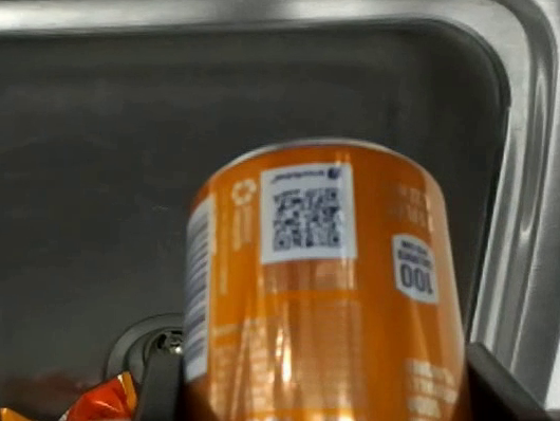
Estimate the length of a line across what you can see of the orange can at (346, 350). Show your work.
Real size: about 5.3 cm
Opposite edges: (184, 368), (463, 338)
Apparent size = sqrt((463 - 184)^2 + (368 - 338)^2) = 281 px
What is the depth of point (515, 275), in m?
0.437
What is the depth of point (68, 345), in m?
0.607
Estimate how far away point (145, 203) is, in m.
0.550
